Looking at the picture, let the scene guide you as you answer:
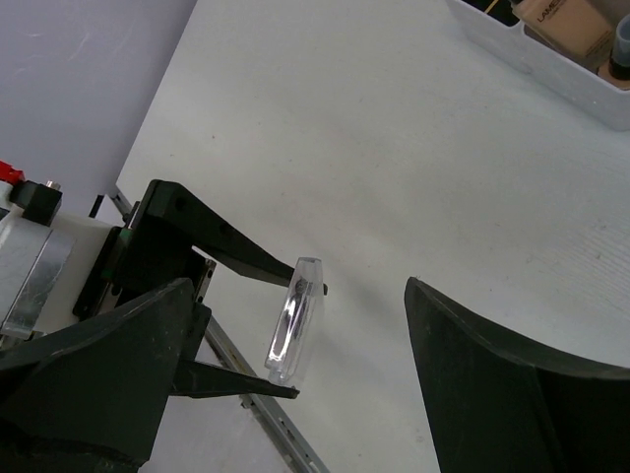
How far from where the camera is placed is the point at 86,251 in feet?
0.610

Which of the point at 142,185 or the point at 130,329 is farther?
the point at 142,185

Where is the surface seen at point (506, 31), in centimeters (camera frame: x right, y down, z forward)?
(14.8, -16.3, 29.5)

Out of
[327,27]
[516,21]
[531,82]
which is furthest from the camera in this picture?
[327,27]

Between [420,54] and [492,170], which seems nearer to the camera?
[492,170]

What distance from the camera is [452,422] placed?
0.099 metres

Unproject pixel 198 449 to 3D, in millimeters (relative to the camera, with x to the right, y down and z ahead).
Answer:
(-161, 285, 524)

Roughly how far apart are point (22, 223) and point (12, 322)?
0.038 m

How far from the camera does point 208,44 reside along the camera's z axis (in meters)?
0.682

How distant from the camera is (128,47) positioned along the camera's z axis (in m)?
0.727

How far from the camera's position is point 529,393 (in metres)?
0.064

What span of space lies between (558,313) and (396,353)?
0.145 m

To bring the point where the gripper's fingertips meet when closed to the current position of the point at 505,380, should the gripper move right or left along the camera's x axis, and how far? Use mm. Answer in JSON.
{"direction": "right", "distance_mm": 42}

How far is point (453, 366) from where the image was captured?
0.323ft

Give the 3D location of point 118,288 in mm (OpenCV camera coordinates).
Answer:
(-102, 24, 199)

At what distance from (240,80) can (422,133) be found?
340 mm

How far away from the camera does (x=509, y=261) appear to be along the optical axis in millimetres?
328

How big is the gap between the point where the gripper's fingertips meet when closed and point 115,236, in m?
0.113

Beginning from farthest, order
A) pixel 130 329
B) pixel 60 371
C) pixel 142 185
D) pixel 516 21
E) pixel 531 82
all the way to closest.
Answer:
pixel 142 185 → pixel 531 82 → pixel 516 21 → pixel 130 329 → pixel 60 371

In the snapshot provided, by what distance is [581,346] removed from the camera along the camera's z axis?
0.287 meters

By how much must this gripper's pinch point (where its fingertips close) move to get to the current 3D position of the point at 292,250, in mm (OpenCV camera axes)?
(-22, -6, 330)

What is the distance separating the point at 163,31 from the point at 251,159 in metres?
0.406

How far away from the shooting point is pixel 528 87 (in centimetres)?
34.2

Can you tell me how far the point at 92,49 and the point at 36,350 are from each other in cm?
80.2

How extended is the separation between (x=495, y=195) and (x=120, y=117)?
744 mm

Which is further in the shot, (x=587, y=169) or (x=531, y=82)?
(x=531, y=82)

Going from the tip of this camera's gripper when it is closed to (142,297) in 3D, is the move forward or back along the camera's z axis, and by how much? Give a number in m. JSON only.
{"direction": "back", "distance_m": 0.032}
